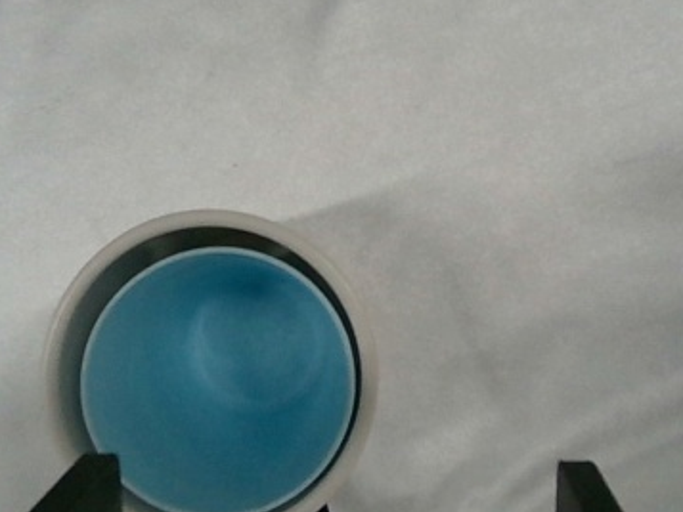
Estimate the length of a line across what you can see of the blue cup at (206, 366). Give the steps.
Physical span ≈ 7.7 cm
Edges: (134, 275), (307, 491)
Apparent span = √((307 − 134)² + (491 − 275)²) = 277 px
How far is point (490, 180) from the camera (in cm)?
29.5
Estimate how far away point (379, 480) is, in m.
0.289
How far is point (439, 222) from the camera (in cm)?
29.4
